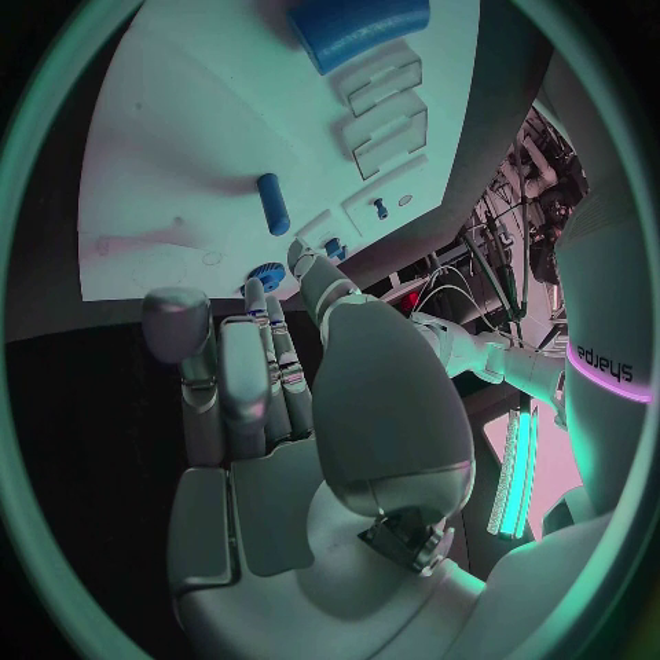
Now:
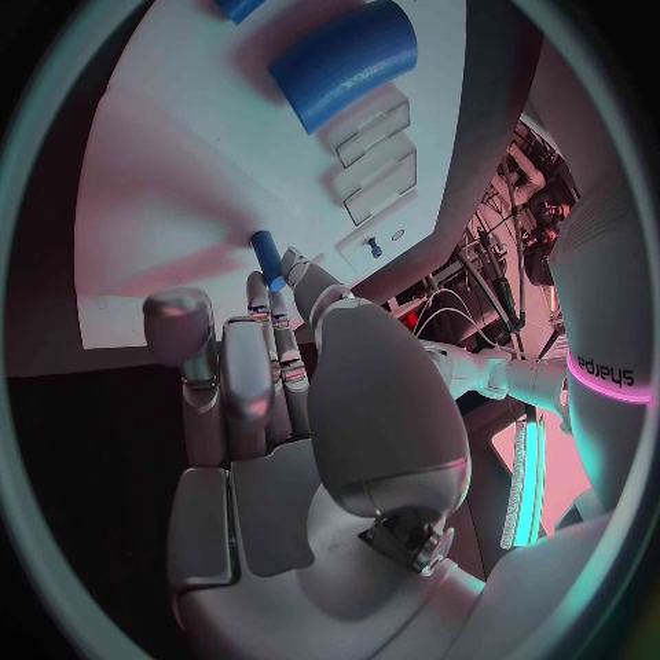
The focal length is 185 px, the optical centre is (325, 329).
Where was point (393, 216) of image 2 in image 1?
[401, 179]
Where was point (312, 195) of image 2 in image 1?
[321, 145]
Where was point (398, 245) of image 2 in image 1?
[404, 212]
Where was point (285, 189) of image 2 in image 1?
[294, 134]
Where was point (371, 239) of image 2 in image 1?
[378, 200]
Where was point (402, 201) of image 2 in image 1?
[411, 164]
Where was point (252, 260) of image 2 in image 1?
[257, 207]
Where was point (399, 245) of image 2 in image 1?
[405, 212]
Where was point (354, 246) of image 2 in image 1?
[360, 205]
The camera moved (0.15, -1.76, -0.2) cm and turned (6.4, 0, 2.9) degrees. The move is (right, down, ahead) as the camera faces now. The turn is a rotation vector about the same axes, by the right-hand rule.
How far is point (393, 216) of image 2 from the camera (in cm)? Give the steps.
Match in image 1: (401, 179)
Lens distortion: too large to triangulate
Depth ~ 20.5 cm
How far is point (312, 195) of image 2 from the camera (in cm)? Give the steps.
Match in image 1: (321, 145)
Lens distortion: too large to triangulate
Depth ~ 13.7 cm
